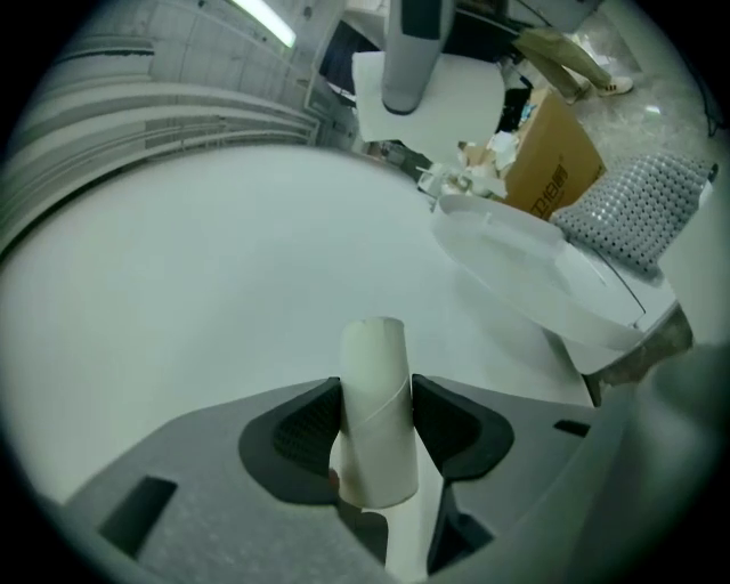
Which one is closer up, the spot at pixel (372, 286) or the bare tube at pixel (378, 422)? Checking the spot at pixel (372, 286) against the bare tube at pixel (378, 422), the one with less depth is the bare tube at pixel (378, 422).
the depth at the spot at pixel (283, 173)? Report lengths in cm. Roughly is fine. The distance from the camera to the spot at pixel (283, 173) comes out to 67 centimeters.
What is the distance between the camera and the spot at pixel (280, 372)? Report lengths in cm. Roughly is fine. The spot at pixel (280, 372) sits 17 centimeters from the camera.
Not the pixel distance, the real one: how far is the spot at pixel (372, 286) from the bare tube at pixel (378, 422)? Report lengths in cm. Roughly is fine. Taking depth into account, the spot at pixel (372, 286) and the bare tube at pixel (378, 422) are 25 centimeters apart.
